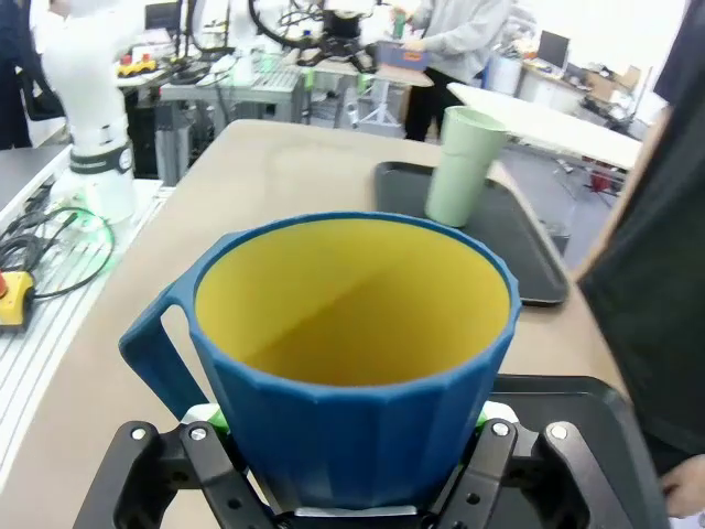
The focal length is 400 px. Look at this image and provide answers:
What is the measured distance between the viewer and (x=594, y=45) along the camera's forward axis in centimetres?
323.7

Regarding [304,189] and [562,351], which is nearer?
[562,351]

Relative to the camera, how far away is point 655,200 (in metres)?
0.399

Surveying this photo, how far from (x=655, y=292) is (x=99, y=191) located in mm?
876

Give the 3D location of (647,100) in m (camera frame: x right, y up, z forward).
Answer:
(2.986, 1.739, 2.996)

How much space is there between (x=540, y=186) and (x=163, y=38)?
117.73 inches

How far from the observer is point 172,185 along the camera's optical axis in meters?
1.897

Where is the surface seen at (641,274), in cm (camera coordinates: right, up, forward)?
(35.6, -0.4, 40.3)

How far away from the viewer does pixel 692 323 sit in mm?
321

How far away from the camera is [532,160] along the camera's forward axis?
3.383 meters

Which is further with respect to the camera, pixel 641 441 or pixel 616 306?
pixel 616 306

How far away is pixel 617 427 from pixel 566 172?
11.994 ft

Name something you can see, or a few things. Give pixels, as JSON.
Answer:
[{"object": "mug", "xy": [353, 353]}]

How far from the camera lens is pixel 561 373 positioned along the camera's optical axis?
38.5cm

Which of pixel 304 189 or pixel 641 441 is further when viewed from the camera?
pixel 304 189

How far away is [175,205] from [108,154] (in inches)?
9.25

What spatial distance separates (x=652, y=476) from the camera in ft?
0.899

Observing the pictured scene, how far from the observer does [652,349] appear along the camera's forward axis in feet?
1.204
